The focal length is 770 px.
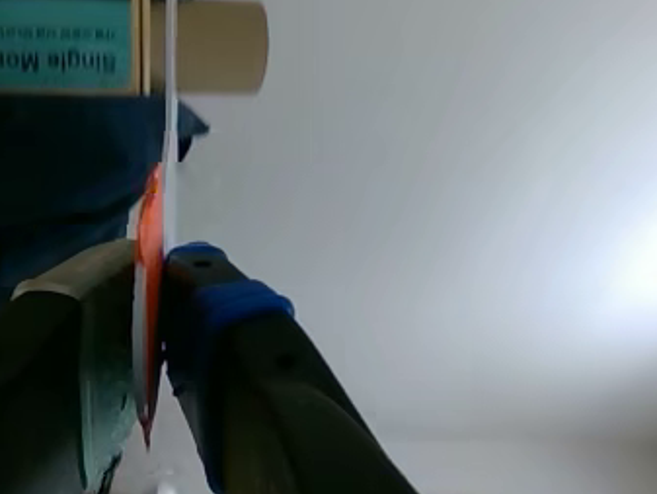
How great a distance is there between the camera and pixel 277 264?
5.784 ft

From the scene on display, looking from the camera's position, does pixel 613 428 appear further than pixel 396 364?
Yes

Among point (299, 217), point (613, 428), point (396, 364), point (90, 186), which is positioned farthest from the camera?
point (613, 428)

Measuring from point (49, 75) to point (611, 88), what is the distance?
107.8cm

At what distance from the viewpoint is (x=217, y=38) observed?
0.60 metres

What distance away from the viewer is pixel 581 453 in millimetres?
2687

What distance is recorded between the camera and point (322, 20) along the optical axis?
1.21 meters

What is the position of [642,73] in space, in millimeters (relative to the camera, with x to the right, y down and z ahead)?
(517, -289, 1337)

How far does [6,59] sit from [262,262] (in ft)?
4.07

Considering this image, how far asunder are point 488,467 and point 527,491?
0.465 feet

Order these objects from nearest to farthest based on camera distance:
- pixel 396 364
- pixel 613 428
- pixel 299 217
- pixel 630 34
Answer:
pixel 630 34 < pixel 299 217 < pixel 396 364 < pixel 613 428

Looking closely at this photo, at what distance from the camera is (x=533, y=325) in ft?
6.64

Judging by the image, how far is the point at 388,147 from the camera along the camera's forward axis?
145.3 centimetres

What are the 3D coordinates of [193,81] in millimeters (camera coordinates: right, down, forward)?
(-110, -135, 614)

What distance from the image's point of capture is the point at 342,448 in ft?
0.25

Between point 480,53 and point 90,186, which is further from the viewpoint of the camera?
point 480,53

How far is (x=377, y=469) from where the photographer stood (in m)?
0.07

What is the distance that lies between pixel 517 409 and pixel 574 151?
1.20 meters

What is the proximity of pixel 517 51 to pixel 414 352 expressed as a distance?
1046 millimetres

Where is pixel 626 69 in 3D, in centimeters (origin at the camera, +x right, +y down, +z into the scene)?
(49.0, -29.4, 133.1)

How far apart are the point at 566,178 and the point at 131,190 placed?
1.15 meters

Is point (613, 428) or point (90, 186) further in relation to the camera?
point (613, 428)

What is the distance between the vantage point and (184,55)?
0.60m
